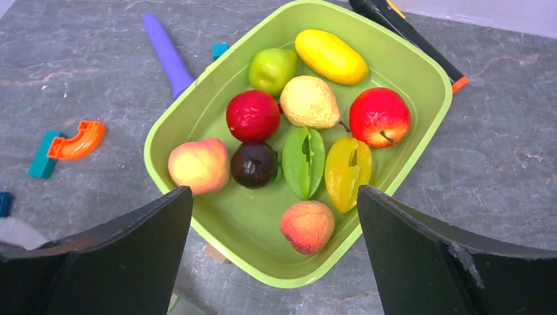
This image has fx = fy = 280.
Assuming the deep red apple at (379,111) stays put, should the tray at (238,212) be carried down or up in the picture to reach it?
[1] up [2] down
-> [1] up
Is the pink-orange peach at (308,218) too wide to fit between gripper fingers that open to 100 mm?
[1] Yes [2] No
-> [2] No
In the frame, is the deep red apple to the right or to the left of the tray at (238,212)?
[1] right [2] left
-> [1] right
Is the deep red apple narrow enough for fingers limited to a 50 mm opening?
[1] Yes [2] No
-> [2] No
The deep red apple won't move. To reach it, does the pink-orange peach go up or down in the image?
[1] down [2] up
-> [2] up
